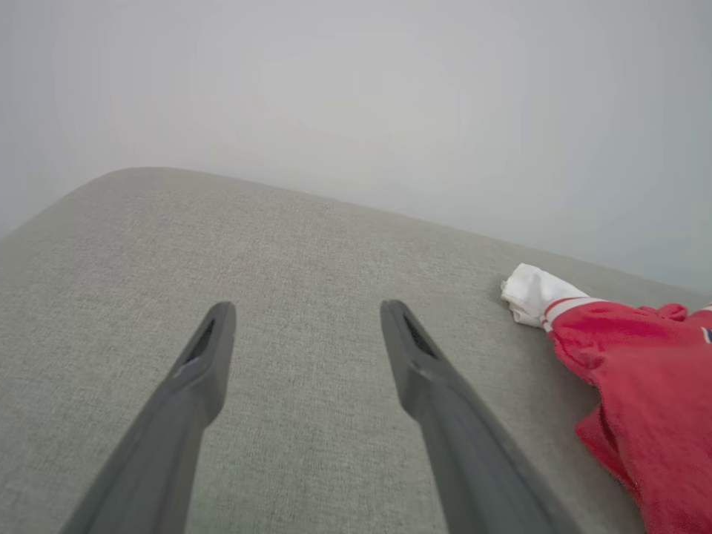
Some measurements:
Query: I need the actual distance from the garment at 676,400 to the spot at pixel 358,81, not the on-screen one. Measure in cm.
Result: 47.4 cm
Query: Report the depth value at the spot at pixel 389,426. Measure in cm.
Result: 21.4 cm
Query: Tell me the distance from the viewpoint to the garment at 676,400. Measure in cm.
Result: 18.9 cm
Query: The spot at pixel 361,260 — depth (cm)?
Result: 33.3 cm
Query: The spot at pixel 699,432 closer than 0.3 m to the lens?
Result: Yes
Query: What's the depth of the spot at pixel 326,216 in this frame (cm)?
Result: 38.9 cm
